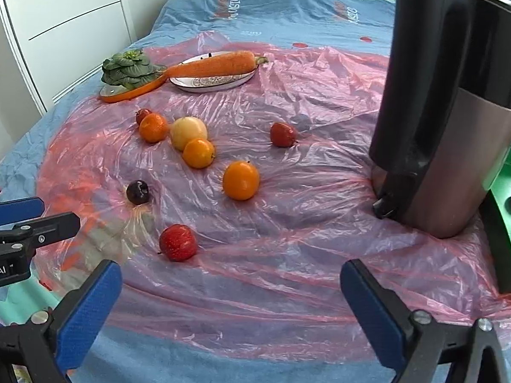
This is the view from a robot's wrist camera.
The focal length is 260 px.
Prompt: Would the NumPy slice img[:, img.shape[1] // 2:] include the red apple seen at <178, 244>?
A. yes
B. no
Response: B.

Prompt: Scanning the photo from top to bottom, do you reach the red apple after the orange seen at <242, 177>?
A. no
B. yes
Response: B.

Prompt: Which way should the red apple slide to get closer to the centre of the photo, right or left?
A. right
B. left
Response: A.

